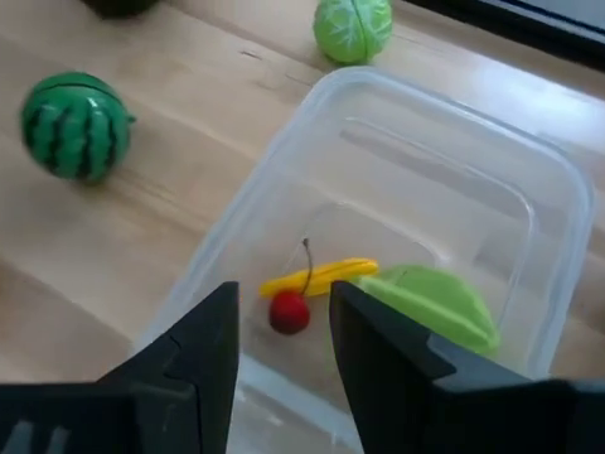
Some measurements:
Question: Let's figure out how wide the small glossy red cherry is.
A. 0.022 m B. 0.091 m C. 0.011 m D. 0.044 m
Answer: A

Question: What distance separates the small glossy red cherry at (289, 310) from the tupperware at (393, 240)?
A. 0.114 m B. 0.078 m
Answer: B

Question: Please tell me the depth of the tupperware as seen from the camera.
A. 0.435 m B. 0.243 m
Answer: B

